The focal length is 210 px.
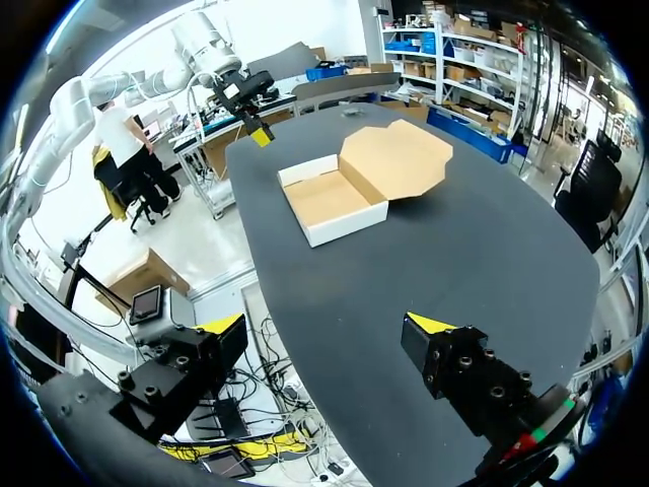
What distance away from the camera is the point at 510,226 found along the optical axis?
0.309 metres

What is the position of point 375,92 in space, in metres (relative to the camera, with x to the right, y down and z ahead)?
(0.621, -1.926, 2.179)

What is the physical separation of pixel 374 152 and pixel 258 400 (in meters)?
1.007

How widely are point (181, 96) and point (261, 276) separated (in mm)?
3358

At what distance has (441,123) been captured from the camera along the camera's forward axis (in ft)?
6.622

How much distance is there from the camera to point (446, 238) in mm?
318

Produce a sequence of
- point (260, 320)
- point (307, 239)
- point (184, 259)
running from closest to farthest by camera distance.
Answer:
1. point (307, 239)
2. point (260, 320)
3. point (184, 259)

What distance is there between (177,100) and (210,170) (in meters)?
1.515

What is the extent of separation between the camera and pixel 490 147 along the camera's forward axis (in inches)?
62.05

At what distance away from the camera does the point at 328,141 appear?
23.42 inches

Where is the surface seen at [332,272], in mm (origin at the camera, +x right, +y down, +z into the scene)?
(7, 41, 311)

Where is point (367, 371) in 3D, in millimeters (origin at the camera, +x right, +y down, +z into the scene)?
(48, 151, 217)

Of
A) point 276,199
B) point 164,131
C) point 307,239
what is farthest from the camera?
point 164,131

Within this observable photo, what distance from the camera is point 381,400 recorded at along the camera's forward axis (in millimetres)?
192

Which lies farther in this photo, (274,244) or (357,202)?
(357,202)

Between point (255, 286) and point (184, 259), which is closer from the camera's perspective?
point (255, 286)

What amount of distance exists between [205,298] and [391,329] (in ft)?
3.830

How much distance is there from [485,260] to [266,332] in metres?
0.998

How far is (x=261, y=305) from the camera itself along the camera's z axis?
1.084 meters

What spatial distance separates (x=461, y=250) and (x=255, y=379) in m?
0.937

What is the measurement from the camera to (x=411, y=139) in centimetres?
38.5

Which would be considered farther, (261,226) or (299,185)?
(299,185)

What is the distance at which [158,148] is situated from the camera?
7.262 feet
